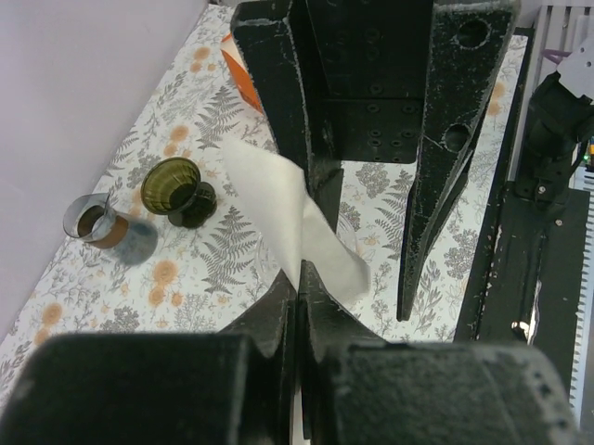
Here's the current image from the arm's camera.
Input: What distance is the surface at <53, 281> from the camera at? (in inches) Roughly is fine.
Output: about 26 inches
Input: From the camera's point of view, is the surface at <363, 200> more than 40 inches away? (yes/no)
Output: no
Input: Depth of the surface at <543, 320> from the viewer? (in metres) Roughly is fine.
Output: about 0.48 metres
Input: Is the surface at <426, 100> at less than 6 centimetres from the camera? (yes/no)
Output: no
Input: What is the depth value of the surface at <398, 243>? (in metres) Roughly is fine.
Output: about 0.56 metres
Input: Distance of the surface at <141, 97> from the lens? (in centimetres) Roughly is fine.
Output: about 79 centimetres
